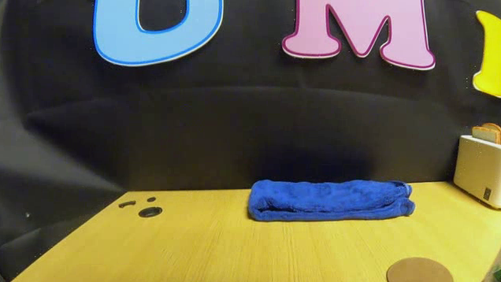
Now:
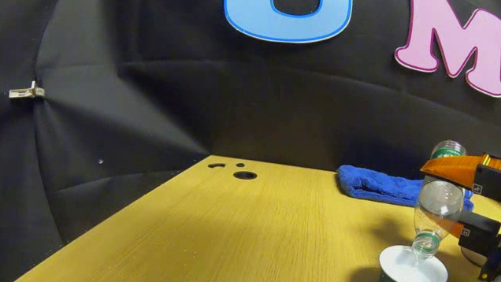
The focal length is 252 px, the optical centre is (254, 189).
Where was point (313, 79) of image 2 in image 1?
[196, 96]
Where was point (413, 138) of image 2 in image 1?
[330, 136]
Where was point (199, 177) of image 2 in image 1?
[104, 222]
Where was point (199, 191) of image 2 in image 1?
[99, 237]
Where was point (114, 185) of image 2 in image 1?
[46, 235]
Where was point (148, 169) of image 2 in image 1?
[71, 215]
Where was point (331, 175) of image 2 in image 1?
[246, 194]
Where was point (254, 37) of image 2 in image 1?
[125, 65]
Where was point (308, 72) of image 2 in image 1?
[189, 88]
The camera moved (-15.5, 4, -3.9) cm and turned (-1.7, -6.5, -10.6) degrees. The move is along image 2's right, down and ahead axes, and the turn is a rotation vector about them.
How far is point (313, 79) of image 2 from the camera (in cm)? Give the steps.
In image 1: (196, 96)
Lens distortion: too large to triangulate
Depth ≈ 51.1 cm
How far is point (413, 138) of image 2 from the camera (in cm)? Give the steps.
In image 1: (330, 136)
Lens distortion: too large to triangulate
Depth ≈ 52.8 cm
